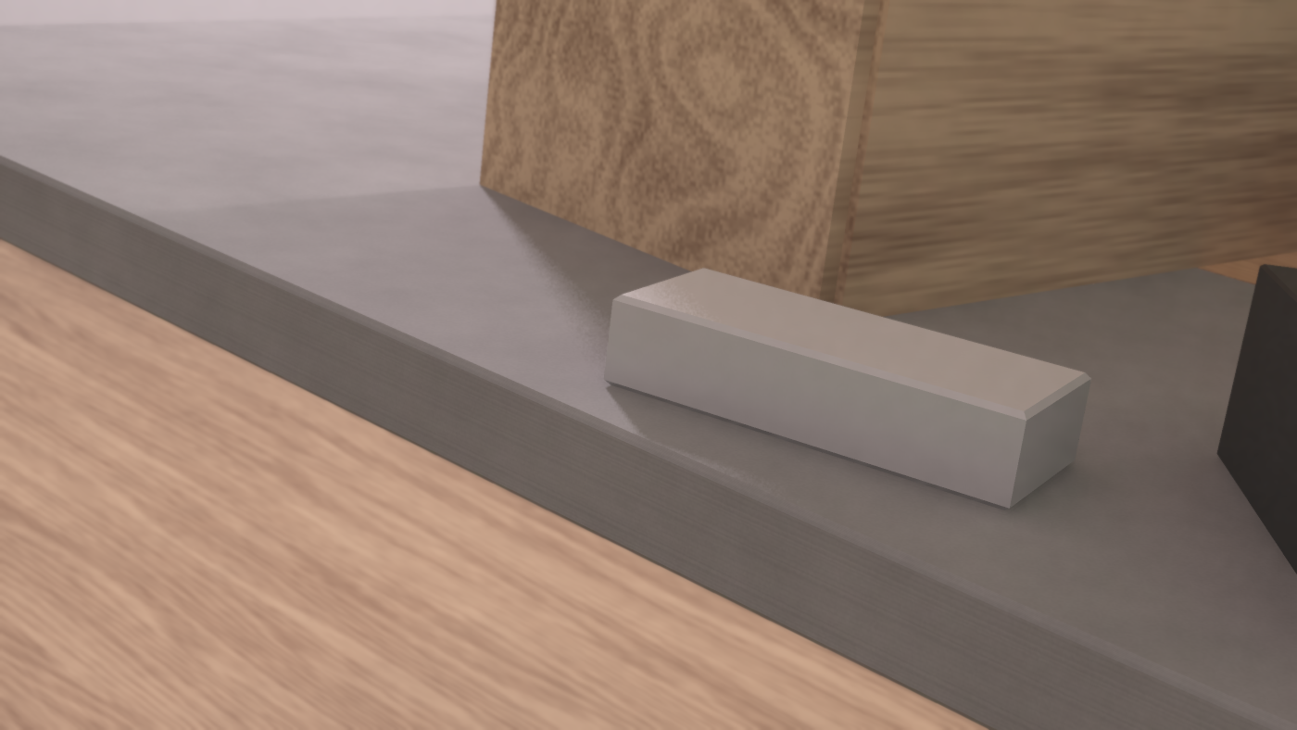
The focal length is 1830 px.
further back: the spot at (485, 7) or the spot at (1001, 172): the spot at (485, 7)
distance from camera to the block at (849, 383): 43.3 centimetres
farther one between the spot at (119, 157) and the spot at (648, 470): the spot at (119, 157)
farther object (the spot at (481, 58) | the spot at (941, 578)): the spot at (481, 58)
the block at (849, 383) distance from the spot at (481, 58): 54.0 centimetres
distance between the spot at (648, 470) and the spot at (941, 578): 8.3 centimetres
